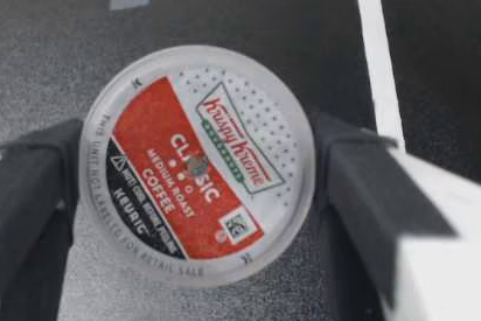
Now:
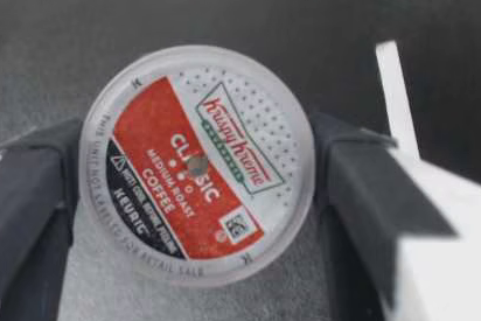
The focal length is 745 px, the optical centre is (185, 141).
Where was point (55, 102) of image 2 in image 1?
[19, 18]
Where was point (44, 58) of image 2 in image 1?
out of view
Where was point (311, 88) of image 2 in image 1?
[284, 6]
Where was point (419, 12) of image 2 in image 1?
out of view
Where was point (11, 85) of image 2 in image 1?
out of view
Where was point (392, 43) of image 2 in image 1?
out of view
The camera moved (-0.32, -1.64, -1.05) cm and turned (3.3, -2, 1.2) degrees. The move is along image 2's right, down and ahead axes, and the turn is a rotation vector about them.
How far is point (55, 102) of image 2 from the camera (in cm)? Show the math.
Match in image 1: (19, 18)
Lens distortion: small
Without the rotation = (19, 18) rotated by (-3.3, 2, -1.2) degrees = (45, 66)
Parallax in y = 66 - 102 = -36 px
Pixels from centre = 66 - 141 = -75 px
Depth = (focal length × move down - pixels from centre × move ahead) / parallax = (745 × (-1.64) - (-75) × (-1.05)) / (-36) = (-1221.8 - 78.75) / (-36) = -1300.55 / (-36) = 36.1 cm
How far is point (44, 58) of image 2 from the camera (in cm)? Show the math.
Match in image 1: out of view, so can't triangulate
Depth ≈ 38.1 cm
